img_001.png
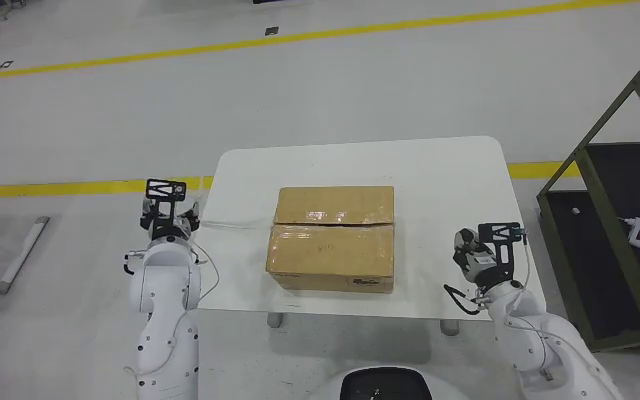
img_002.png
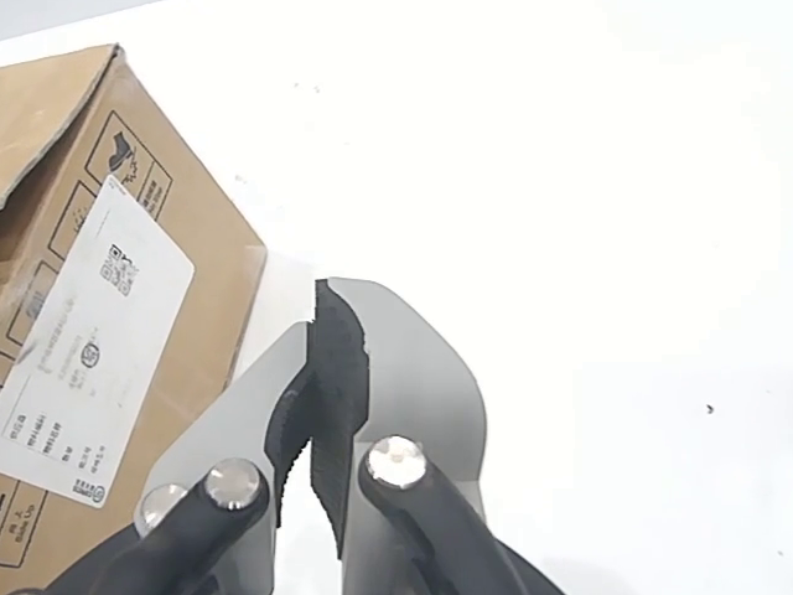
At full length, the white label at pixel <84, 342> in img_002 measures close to 13.0 centimeters.
